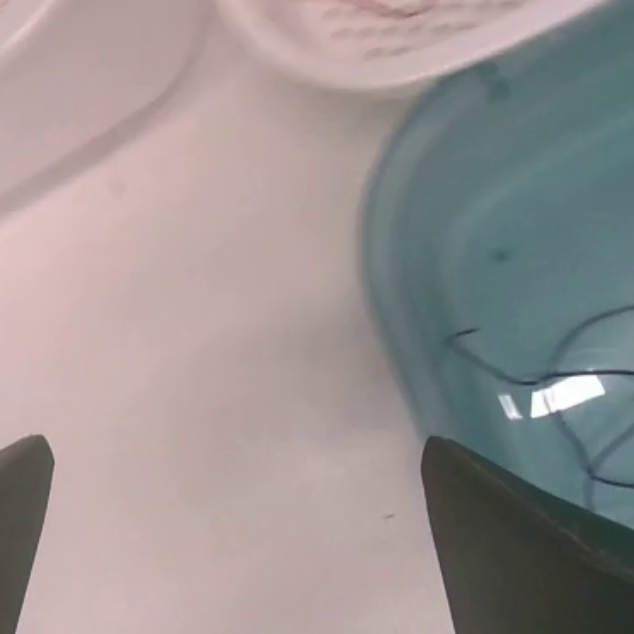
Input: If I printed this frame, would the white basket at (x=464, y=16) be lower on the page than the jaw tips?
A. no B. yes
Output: A
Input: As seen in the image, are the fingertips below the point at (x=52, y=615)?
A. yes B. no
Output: B
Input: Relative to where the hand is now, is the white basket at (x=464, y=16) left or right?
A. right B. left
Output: A
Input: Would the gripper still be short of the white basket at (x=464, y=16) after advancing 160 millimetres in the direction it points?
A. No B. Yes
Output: B
